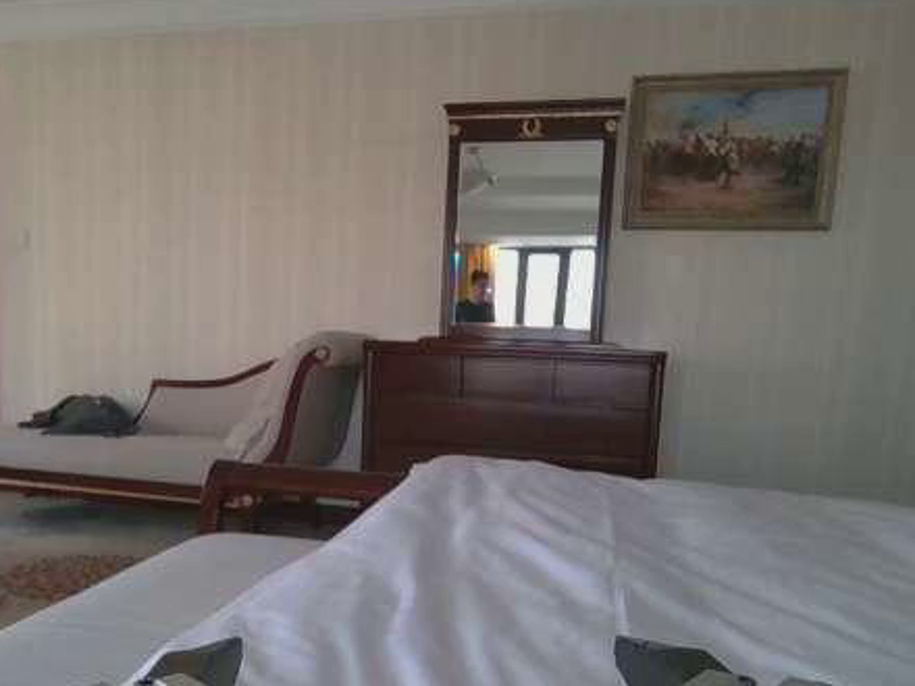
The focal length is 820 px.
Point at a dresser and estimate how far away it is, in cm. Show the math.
Pixel: (564, 404)
Edges: (365, 403), (660, 410)
Size in pixels = sqrt((660 - 365)^2 + (410 - 403)^2) = 295 px
Physical size ≈ 112.3 cm
Distance from the camera = focal length * physical size / size in pixels = 820 * 112.3 / 295 = 312.2 cm
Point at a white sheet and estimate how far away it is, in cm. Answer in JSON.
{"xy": [473, 601], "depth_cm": 80.9}
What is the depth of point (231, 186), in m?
3.770
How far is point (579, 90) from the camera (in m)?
3.366
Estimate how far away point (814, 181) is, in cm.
319.5
